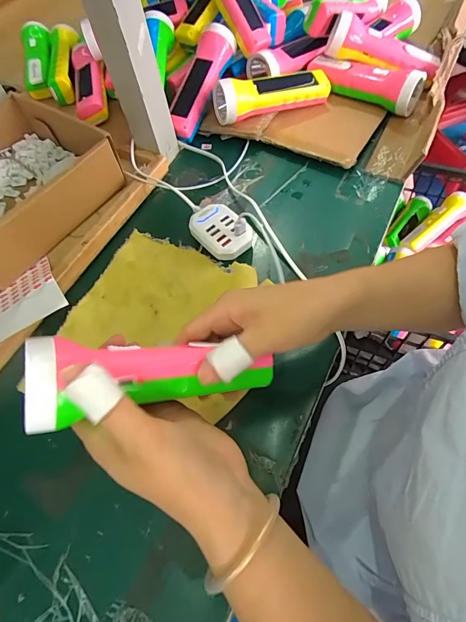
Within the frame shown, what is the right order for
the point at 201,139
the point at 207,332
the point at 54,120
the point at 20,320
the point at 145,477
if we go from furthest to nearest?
the point at 201,139
the point at 54,120
the point at 20,320
the point at 207,332
the point at 145,477

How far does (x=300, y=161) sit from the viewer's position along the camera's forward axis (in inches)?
18.71

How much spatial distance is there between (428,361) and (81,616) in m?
0.398

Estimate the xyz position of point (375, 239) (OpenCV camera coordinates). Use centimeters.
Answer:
(16.3, -8.2, 41.4)

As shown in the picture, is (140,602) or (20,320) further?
(20,320)

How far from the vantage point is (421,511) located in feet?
0.776

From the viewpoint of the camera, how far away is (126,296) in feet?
1.297

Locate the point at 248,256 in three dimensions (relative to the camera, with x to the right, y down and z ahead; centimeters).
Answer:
(1.8, -6.3, 40.8)

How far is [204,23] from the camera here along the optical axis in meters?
0.499

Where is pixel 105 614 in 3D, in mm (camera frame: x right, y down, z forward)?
(-94, 222, 271)

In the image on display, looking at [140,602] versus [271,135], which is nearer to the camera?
[140,602]

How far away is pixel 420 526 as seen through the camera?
0.230 meters

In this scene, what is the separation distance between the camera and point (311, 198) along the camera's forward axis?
454 mm

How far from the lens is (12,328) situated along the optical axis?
1.192 feet

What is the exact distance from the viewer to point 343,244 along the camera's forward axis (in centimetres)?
41.4

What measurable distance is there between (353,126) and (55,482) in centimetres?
54.3

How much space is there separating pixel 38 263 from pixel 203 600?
365mm

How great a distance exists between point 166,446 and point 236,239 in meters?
0.257

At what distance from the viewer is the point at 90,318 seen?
0.381m

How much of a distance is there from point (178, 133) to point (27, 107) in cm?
20.0

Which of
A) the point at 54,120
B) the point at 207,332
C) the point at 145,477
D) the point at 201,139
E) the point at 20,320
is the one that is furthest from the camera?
the point at 201,139

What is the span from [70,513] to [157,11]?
624 mm

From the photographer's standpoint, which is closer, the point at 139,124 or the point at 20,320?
the point at 20,320
